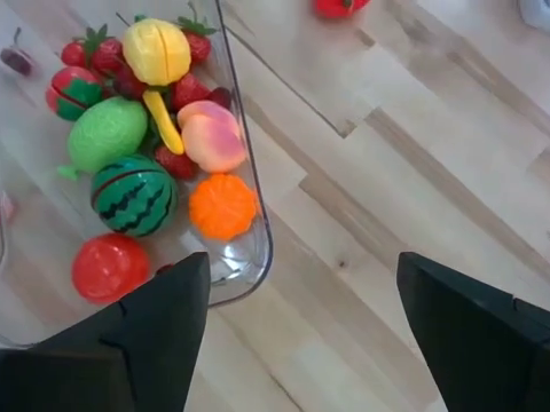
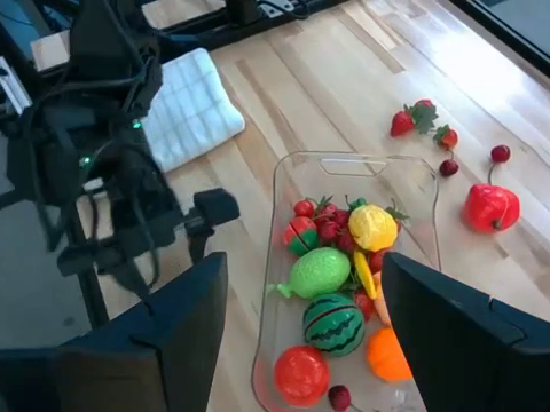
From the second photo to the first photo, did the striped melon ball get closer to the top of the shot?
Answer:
Yes
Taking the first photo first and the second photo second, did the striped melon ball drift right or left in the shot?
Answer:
Right
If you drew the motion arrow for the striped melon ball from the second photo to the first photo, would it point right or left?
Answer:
Left
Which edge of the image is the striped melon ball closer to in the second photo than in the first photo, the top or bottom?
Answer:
Bottom
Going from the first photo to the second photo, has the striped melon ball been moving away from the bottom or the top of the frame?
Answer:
The top
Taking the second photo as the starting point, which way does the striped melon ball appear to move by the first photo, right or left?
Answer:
Left
